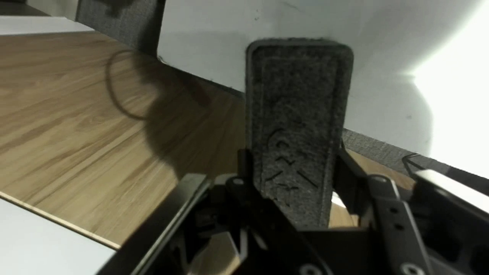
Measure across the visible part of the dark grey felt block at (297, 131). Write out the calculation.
Real size: about 5.3 cm
Opposite edges: (245, 127), (341, 136)
Size in the image = sqrt((341 - 245)^2 + (136 - 127)^2) = 96 px
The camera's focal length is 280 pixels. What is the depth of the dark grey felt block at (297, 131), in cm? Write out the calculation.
Distance = focal length * real size / size in the image = 280 * 5.3 / 96 = 15.5 cm
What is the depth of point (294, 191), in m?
0.166
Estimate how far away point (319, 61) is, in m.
0.141
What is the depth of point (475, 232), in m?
0.096
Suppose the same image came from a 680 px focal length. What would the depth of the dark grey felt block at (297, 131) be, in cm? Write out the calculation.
Distance = focal length * real size / size in the image = 680 * 5.3 / 96 = 37.5 cm
